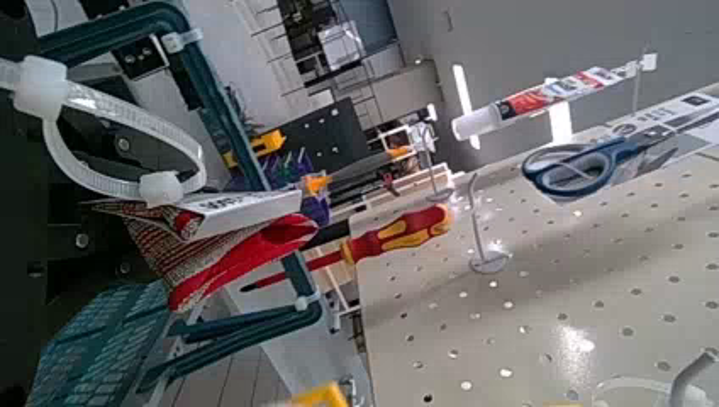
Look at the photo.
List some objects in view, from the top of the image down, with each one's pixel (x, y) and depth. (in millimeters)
- white zip tie: [173, 43]; 170 mm
- white red tube: [535, 100]; 454 mm
- blue scissors: [568, 170]; 302 mm
- red yellow screwdriver: [412, 229]; 316 mm
- white zip tie: [302, 302]; 236 mm

